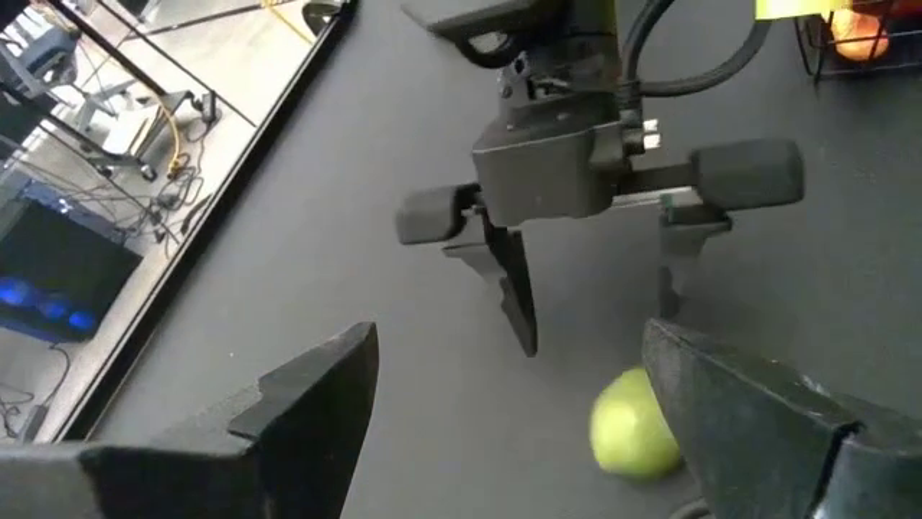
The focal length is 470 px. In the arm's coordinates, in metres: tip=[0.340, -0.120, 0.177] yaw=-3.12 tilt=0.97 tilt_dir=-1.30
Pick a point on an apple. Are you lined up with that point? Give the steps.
Apple: pixel (636, 447)
Going straight down, the gripper lands at: (595, 464)
Error right in the picture ≈ 0.021 m
Error up in the picture ≈ 0.004 m
Picture right, in the arm's axes = (cos(yaw), sin(yaw)) = (cos(-3.12), sin(-3.12)) = (-1.000, -0.022)
Picture up, in the arm's axes = (-sin(yaw), cos(yaw)) = (0.022, -1.000)
Move = error right × picture right + error up × picture up = 0.021 × (-1.000, -0.022) + 0.004 × (0.022, -1.000) = (-0.021, -0.004) m
Target = tip + move = (0.340, -0.120) + (-0.021, -0.004) = (0.319, -0.124) m
Distance to move = √((-0.021)² + (-0.004)²) = 0.021 m
Lined up (within 0.02 m)? 0.021 ≥ 0.02, so no
